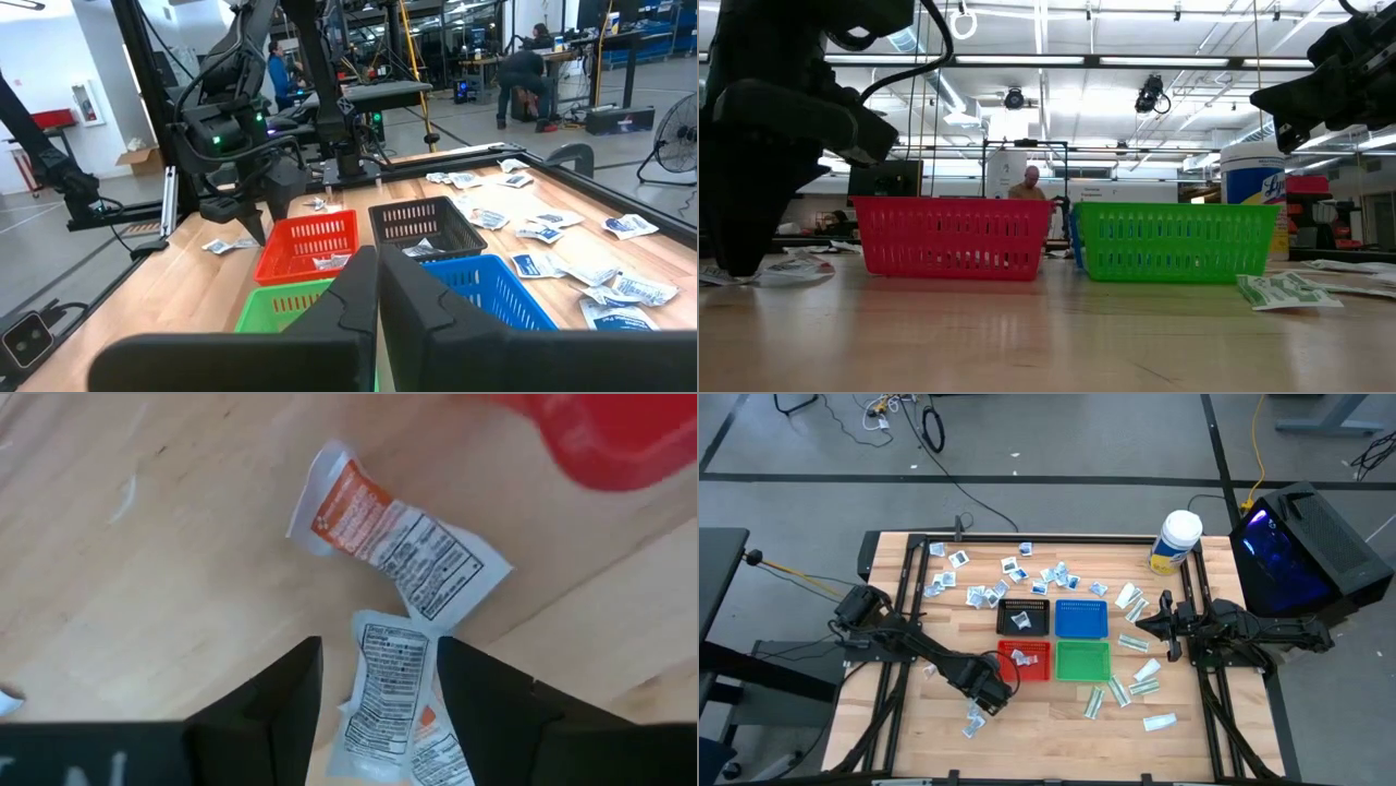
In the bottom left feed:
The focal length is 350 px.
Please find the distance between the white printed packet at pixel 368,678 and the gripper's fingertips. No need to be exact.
~14 mm
